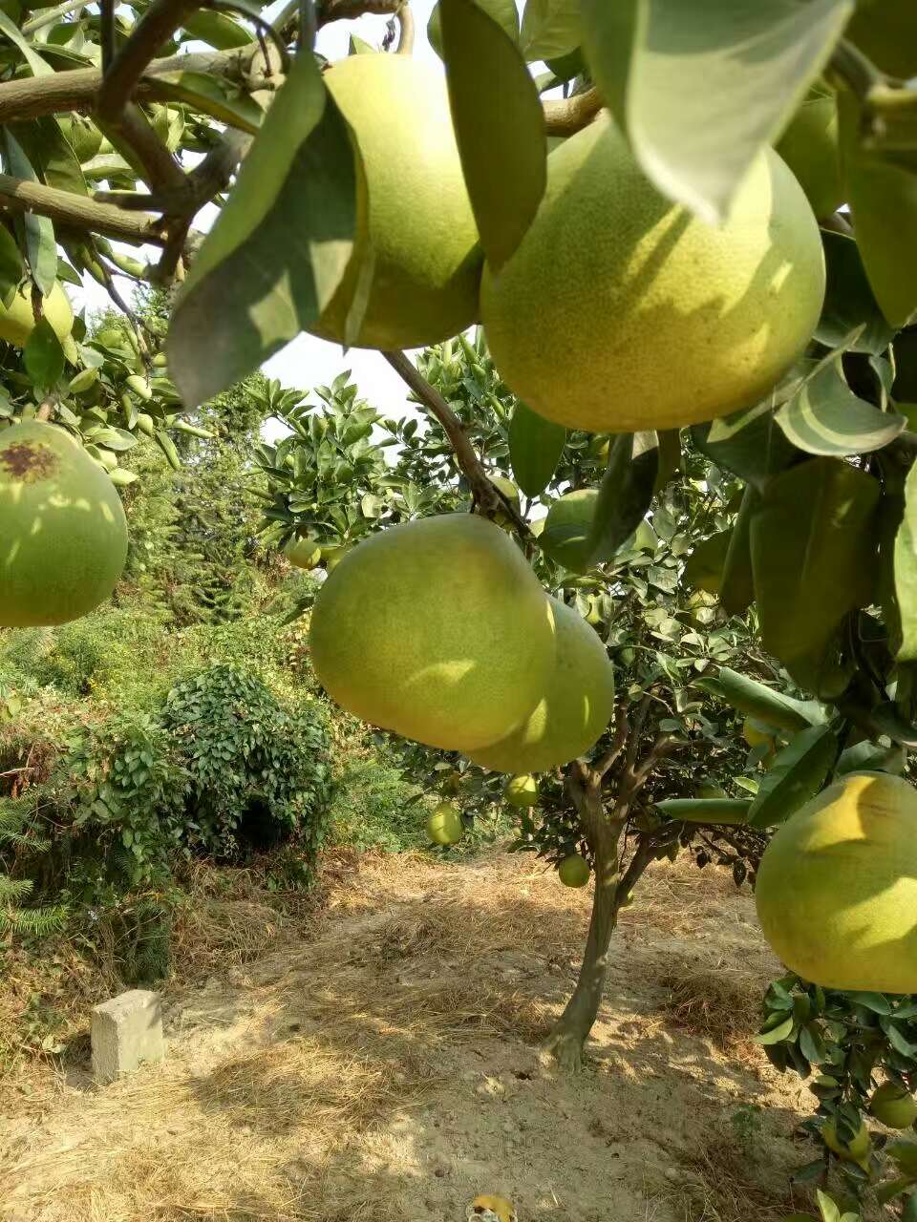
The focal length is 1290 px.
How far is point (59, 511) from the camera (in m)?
1.116
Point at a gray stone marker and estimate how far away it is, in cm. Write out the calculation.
Pixel: (126, 1034)
Edges: (101, 1081), (148, 991)
Apparent size = √((148 - 101)² + (1081 - 991)²) = 102 px
True size ≈ 30.8 cm
Depth = focal length × true size / apparent size = 1290 × 30.8 / 102 = 389.5 cm
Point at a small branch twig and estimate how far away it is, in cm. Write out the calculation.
Pixel: (455, 440)
Edges: (396, 352), (523, 532)
Apparent size = √((523 - 396)² + (532 - 352)²) = 220 px
True size ≈ 15.0 cm
Depth = focal length × true size / apparent size = 1290 × 15.0 / 220 = 88.0 cm
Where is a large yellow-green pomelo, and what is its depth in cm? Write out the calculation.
Pixel: (651, 295)
Edges: (483, 322), (823, 265)
Apparent size = √((823 - 483)² + (322 - 265)²) = 345 px
True size ≈ 16.2 cm
Depth = focal length × true size / apparent size = 1290 × 16.2 / 345 = 60.6 cm
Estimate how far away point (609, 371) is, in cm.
61.0
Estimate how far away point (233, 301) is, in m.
0.547
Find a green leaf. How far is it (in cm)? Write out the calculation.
Pixel: (262, 248)
Edges: (196, 405), (330, 96)
Apparent size = √((330 - 196)² + (405 - 96)²) = 337 px
True size ≈ 14.3 cm
Depth = focal length × true size / apparent size = 1290 × 14.3 / 337 = 54.7 cm
